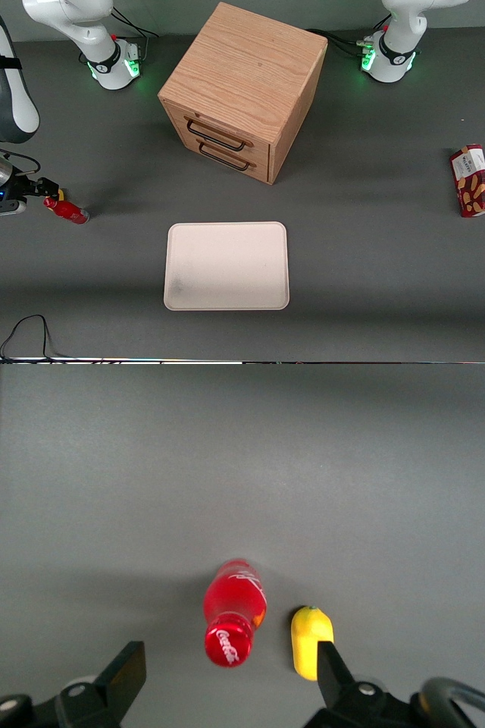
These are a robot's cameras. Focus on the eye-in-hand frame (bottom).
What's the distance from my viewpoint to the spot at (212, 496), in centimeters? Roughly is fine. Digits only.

34

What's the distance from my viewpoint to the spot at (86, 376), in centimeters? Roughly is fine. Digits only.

32

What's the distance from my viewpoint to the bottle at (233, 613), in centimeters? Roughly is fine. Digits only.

17

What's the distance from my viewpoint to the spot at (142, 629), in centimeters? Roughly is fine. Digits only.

35

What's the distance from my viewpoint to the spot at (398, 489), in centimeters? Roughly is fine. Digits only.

34

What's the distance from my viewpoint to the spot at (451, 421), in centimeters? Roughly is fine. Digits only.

33

